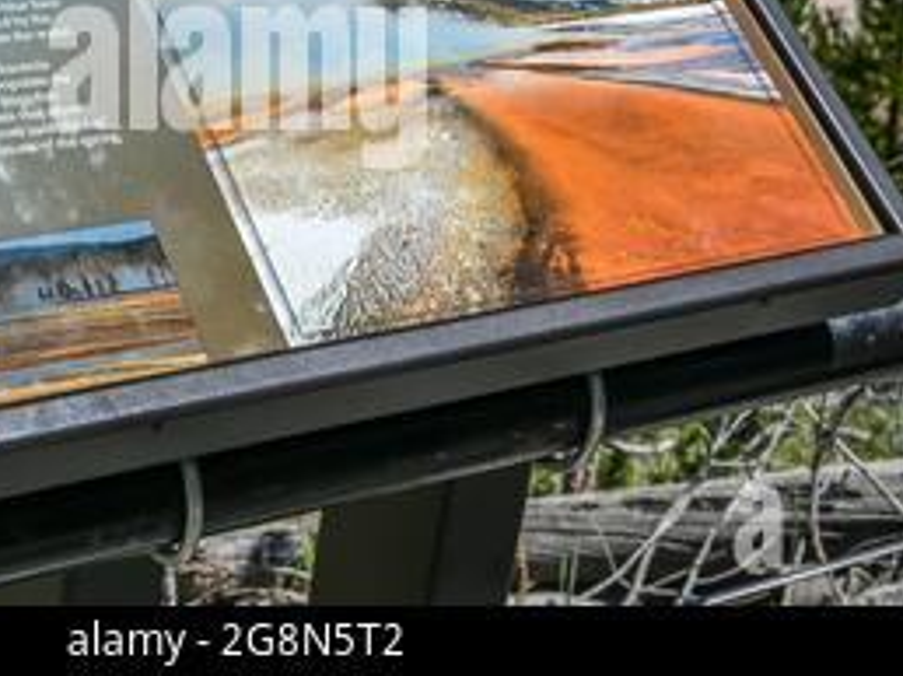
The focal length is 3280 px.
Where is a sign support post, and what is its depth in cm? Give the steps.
Position in the image: (425, 544)
Opposite edges: (316, 572), (519, 520)
Apparent size = sqrt((519 - 316)^2 + (572 - 520)^2) = 210 px
Physical size ≈ 16.9 cm
Depth = focal length * physical size / apparent size = 3280 * 16.9 / 210 = 264.0 cm
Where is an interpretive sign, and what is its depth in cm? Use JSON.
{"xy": [243, 110], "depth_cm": 237.3}
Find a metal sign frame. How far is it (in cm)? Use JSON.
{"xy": [218, 390], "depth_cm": 223.7}
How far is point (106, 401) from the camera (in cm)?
219.4
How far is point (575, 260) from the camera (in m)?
2.435
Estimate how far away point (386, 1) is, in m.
2.489
